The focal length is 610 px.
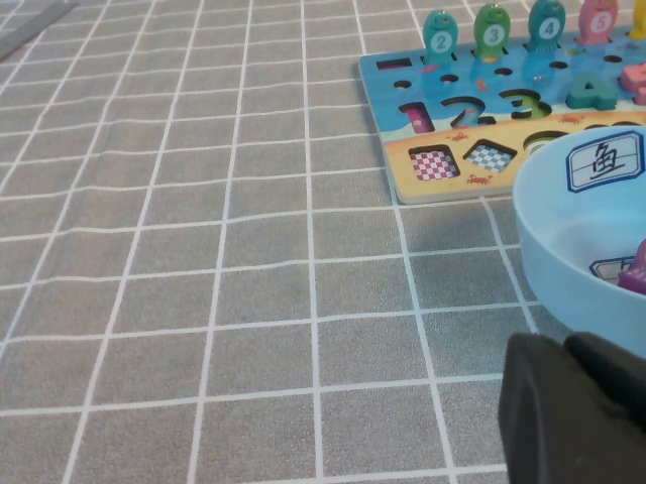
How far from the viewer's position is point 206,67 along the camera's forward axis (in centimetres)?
55.2

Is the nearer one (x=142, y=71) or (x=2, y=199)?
(x=2, y=199)

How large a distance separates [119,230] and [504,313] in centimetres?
23.3

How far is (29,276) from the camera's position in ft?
1.171

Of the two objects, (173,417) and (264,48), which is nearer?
(173,417)

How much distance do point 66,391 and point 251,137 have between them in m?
0.231

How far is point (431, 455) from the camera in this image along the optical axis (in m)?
0.247

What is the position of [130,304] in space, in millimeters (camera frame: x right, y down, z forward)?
(-104, 30, 330)

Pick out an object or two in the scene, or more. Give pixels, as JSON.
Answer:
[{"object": "blue bowl", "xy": [565, 252]}]

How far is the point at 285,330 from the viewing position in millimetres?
305

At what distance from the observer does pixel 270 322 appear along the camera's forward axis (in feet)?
1.017

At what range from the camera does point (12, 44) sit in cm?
62.7

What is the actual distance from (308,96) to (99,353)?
0.899ft

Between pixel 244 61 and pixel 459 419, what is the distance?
40.2 cm

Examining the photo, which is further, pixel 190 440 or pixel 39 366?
pixel 39 366

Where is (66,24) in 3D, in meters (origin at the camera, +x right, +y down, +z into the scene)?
(-0.279, -0.241, 0.667)

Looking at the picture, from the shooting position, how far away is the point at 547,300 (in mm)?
277

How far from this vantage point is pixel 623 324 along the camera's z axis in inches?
9.56
